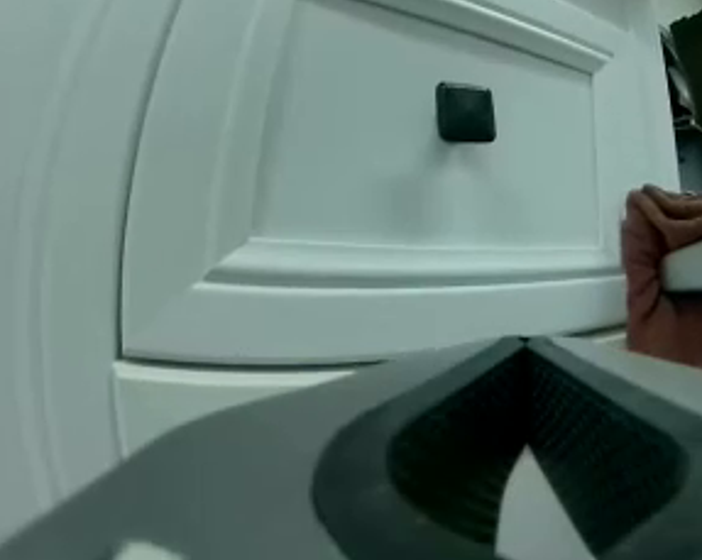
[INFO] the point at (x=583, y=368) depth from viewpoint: 3.3 inches.
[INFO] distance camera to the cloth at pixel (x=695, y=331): 5.9 inches.
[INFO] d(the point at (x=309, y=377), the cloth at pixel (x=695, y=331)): 7.8 inches.
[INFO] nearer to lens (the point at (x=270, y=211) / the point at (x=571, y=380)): The point at (x=571, y=380).
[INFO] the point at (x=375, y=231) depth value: 6.9 inches.
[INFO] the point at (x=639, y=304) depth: 6.9 inches.
